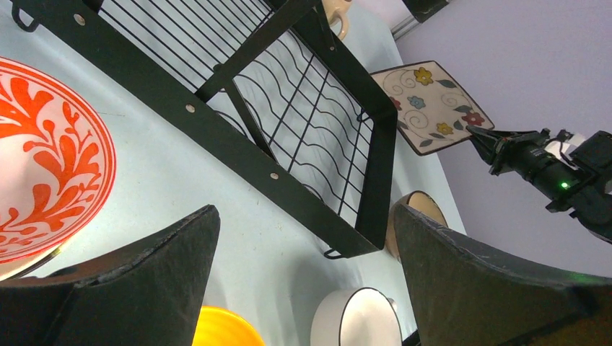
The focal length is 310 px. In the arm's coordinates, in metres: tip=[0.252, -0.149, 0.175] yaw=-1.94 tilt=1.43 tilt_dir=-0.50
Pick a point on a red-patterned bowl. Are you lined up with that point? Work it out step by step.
Red-patterned bowl: at (58, 160)
Going straight down, the gripper lands at: (171, 267)
Gap right in the image ≈ -0.098 m
Gap up in the image ≈ 0.051 m
Image right, in the arm's axes = (cos(yaw), sin(yaw)) = (cos(-1.94), sin(-1.94)) = (-0.361, -0.933)
Image up, in the arm's axes = (-sin(yaw), cos(yaw)) = (0.933, -0.361)
Move = gap right · image right + gap up · image up = -0.098 · (-0.361, -0.933) + 0.051 · (0.933, -0.361) = (0.083, 0.073) m
Target = tip + move = (0.252, -0.149) + (0.083, 0.073) = (0.335, -0.076) m
Distance to move = √(0.083² + 0.073²) = 0.111 m
Lined up (within 0.02 m)? 0.111 ≥ 0.02, so no
